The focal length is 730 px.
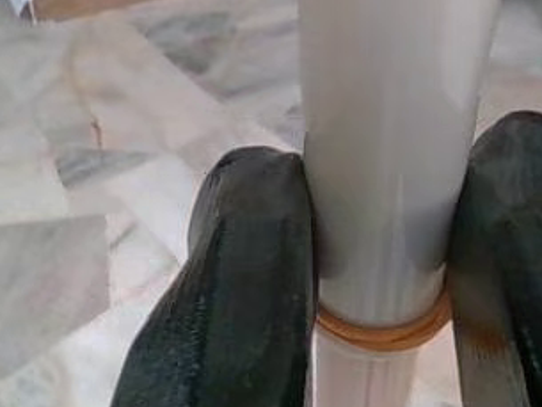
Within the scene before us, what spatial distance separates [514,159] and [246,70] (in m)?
1.285

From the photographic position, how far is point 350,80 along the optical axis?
76 millimetres

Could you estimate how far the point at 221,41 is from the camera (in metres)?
1.419

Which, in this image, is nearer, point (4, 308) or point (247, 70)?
point (4, 308)

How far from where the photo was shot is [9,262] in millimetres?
1036

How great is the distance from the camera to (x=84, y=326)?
3.142 feet

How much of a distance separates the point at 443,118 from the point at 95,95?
1.284 meters

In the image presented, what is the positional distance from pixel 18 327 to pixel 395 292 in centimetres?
93.7

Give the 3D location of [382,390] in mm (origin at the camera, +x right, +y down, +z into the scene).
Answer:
(19, 31, 123)

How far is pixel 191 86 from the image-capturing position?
1314 mm

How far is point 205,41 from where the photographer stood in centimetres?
142.0

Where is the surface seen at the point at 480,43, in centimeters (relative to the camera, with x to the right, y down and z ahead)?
(2.2, -1.7, 7.4)

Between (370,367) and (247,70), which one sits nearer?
(370,367)

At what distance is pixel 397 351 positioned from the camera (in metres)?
0.112

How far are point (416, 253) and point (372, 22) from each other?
3.5cm

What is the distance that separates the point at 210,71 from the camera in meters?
1.345

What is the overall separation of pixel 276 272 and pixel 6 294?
99.8 cm

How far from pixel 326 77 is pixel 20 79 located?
1.365m

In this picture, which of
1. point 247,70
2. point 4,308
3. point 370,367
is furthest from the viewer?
point 247,70

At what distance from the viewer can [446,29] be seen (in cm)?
6.9

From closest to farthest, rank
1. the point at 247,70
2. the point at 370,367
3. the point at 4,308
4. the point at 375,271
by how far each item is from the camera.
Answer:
the point at 375,271 < the point at 370,367 < the point at 4,308 < the point at 247,70

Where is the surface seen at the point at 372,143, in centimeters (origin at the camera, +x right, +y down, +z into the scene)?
(1.1, -0.7, 8.0)
